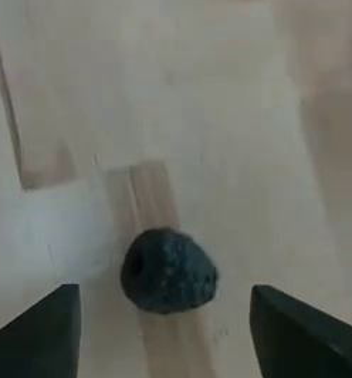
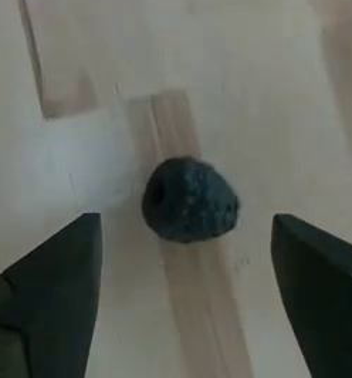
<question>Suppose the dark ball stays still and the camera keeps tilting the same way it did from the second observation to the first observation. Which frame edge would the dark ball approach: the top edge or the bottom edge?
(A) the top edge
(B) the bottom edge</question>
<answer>B</answer>
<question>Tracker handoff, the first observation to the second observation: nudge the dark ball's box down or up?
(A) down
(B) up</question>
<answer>B</answer>
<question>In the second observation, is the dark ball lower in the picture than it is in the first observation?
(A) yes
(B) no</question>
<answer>B</answer>
